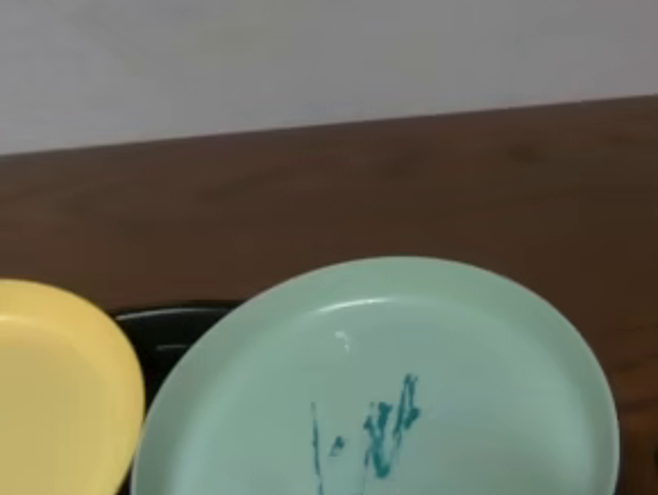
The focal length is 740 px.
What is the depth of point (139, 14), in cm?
57.4
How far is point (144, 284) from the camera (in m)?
0.443
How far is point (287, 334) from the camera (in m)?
0.337
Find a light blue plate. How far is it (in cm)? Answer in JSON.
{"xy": [377, 459], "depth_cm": 28.0}
